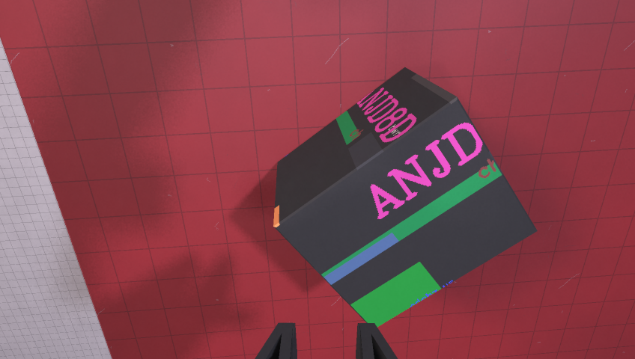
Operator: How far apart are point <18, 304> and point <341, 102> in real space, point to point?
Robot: ~1.399 metres.
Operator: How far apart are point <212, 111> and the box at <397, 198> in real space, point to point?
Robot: ~0.118 metres.
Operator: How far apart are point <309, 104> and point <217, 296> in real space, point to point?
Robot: ~0.150 metres.
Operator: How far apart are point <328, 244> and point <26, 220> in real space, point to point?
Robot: ~1.214 metres.
